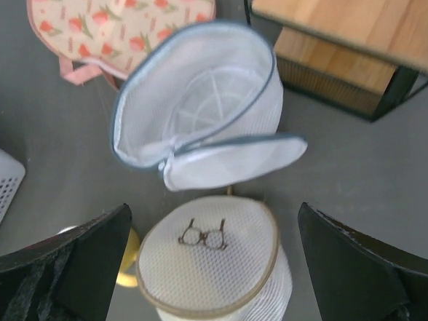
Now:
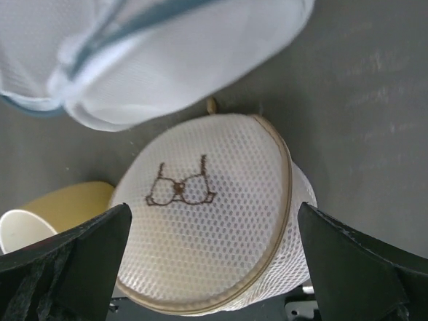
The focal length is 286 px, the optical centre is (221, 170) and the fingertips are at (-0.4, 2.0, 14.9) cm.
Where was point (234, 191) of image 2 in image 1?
[240, 246]
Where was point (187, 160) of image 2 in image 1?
[211, 220]
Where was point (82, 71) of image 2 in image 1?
[186, 154]
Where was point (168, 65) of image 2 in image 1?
[228, 162]
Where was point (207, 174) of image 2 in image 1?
[223, 231]
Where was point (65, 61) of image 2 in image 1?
[173, 146]
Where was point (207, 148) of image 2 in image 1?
[226, 215]
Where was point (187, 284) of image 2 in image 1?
[199, 299]
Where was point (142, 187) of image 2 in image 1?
[176, 231]
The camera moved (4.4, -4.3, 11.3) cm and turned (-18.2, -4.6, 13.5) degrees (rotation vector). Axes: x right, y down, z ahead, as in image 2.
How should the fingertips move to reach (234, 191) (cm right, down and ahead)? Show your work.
In image 1: (240, 246)
Lens distortion: small
Without the rotation = (240, 246) rotated by (18.2, 4.6, -13.5) degrees = (269, 145)
Shift in y = 145 - 191 = -46 px
Pixels from centre = 145 - 170 = -25 px
Depth = (focal length * move down - pixels from centre * move ahead) / shift = (286 * (-4.3) - (-25) * 11.3) / (-46) = (-1229.8 - (-282.5)) / (-46) = -947.3 / (-46) = 20.6 cm
Right of the camera = (x - centre x) * depth / focal length = (234 - 221) * 20.6 / 286 = 0.9 cm
Down from the camera = (y - centre y) * depth / focal length = (191 - 170) * 20.6 / 286 = 1.5 cm
Offset = (right, down, depth) - fingertips = (0.9, 1.5, 20.6) - (-0.4, 2.0, 14.9) = (1.3, -0.5, 5.7) cm
Between the fingers? no
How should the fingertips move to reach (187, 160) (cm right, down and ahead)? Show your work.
In image 1: (211, 220)
Lens distortion: small
Without the rotation = (211, 220) rotated by (18.2, 4.6, -13.5) degrees = (235, 127)
Shift in x = 235 - 187 = 48 px
Pixels from centre = 235 - 221 = 14 px
Depth = (focal length * move right - pixels from centre * move ahead) / shift = (286 * 4.4 - 14 * 11.3) / 48 = (1258.4 - 158.2) / 48 = 1100.2 / 48 = 22.9 cm
Right of the camera = (x - centre x) * depth / focal length = (187 - 221) * 22.9 / 286 = -2.7 cm
Down from the camera = (y - centre y) * depth / focal length = (160 - 170) * 22.9 / 286 = -0.8 cm
Offset = (right, down, depth) - fingertips = (-2.7, -0.8, 22.9) - (-0.4, 2.0, 14.9) = (-2.3, -2.8, 8.0) cm
Between the fingers? no
